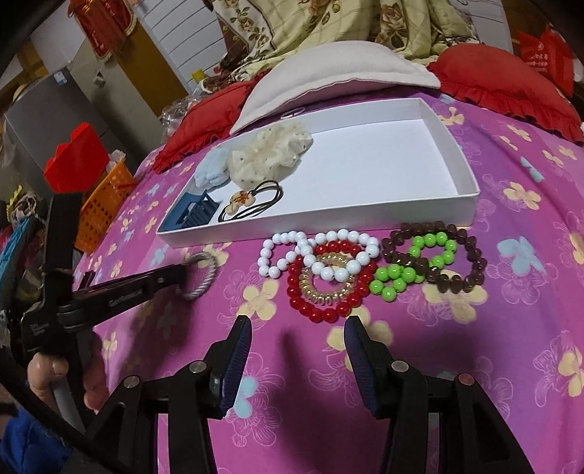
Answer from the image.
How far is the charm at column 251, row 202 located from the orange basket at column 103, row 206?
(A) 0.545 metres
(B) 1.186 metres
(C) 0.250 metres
A

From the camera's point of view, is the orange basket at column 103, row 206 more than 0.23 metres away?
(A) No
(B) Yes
B

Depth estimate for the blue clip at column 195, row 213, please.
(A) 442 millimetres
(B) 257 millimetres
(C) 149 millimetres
B

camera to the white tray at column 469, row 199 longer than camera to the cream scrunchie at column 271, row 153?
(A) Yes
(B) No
B

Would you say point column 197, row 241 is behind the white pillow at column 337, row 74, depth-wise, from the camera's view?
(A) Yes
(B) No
B

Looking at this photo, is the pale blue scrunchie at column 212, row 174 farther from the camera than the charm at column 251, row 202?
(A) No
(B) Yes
B

